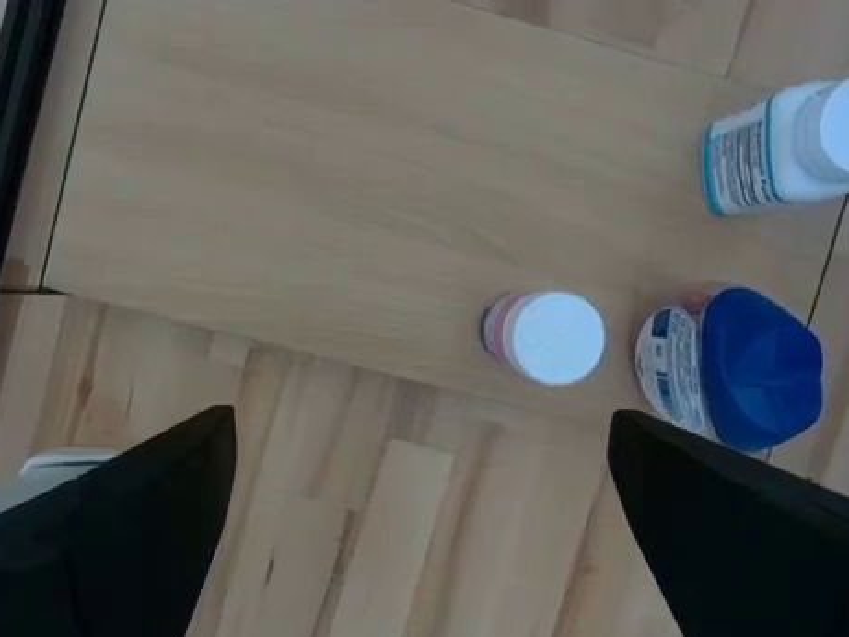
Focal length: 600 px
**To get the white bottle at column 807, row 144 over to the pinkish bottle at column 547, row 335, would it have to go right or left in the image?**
Left.

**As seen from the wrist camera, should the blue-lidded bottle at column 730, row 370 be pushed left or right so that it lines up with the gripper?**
Left.

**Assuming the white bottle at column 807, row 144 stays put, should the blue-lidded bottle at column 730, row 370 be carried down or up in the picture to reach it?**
Up.

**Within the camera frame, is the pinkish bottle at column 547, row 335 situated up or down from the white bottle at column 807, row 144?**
Down.

